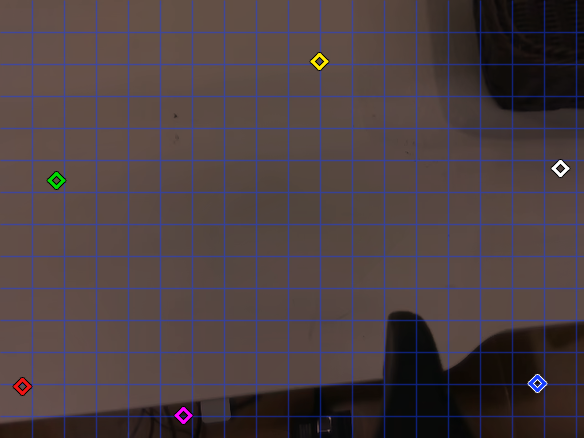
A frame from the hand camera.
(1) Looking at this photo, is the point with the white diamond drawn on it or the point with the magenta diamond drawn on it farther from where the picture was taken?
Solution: point with the magenta diamond drawn on it
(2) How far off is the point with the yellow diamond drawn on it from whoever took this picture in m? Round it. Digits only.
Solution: 0.49
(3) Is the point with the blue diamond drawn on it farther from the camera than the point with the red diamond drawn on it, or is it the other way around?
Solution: point with the blue diamond drawn on it
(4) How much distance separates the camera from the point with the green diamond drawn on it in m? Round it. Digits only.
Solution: 0.46
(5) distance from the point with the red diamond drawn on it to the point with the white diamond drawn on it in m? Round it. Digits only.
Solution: 0.44
